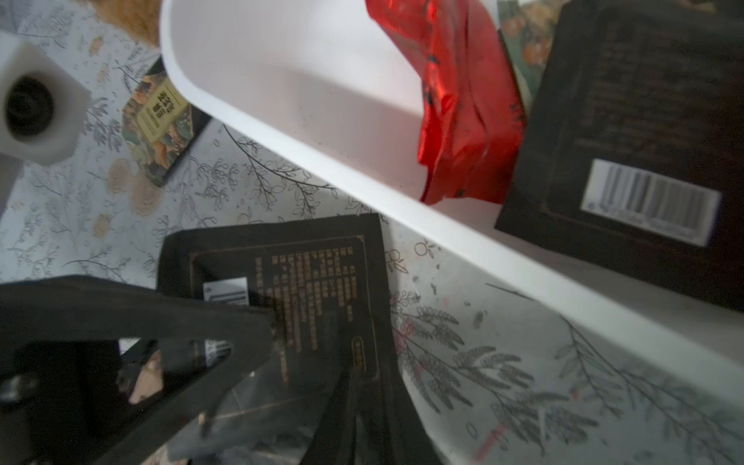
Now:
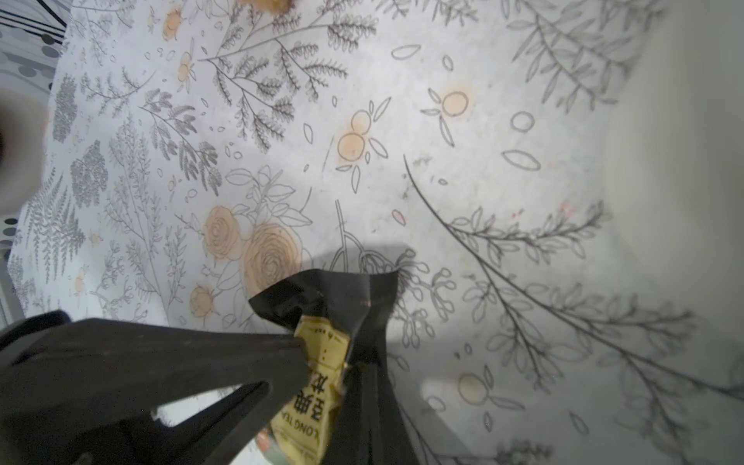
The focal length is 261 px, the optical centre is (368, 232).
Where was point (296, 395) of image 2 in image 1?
moved
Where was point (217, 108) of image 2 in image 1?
[123, 96]
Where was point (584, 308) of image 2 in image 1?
[284, 167]
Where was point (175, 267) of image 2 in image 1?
[84, 207]
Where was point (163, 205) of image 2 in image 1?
[78, 167]
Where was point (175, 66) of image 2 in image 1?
[96, 72]
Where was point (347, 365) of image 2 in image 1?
moved
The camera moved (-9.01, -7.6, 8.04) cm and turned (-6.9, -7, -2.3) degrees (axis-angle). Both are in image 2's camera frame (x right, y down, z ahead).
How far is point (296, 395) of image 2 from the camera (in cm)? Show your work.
Match in image 1: it moved, so can't triangulate
Depth ≈ 10.1 cm
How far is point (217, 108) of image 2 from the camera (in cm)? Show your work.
Match in image 1: (123, 96)
Lens distortion: small, but non-square pixels can throw off triangulation
Depth ≈ 14.9 cm
